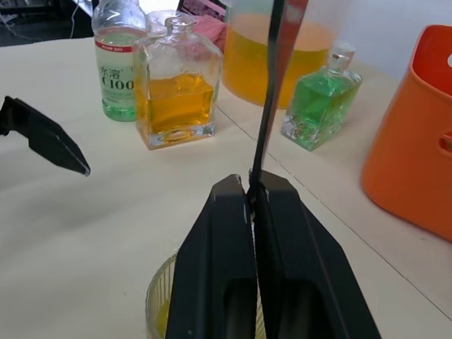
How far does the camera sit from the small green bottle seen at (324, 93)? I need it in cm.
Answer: 39.0 centimeters.
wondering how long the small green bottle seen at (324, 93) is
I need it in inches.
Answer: 5.4 inches.
